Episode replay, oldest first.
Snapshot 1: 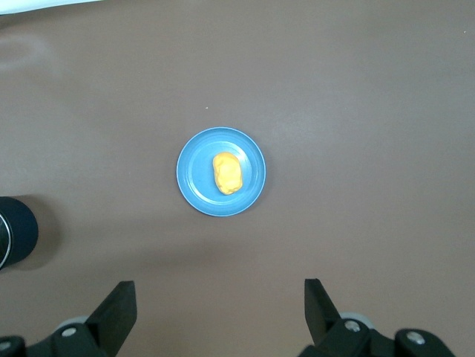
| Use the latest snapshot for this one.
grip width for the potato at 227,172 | 6.0 centimetres |
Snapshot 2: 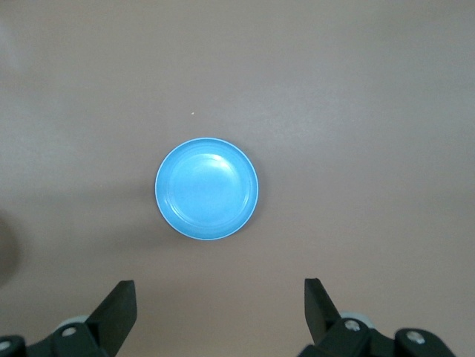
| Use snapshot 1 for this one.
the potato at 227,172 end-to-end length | 9.1 centimetres |
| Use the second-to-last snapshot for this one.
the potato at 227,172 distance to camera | 60.5 centimetres |
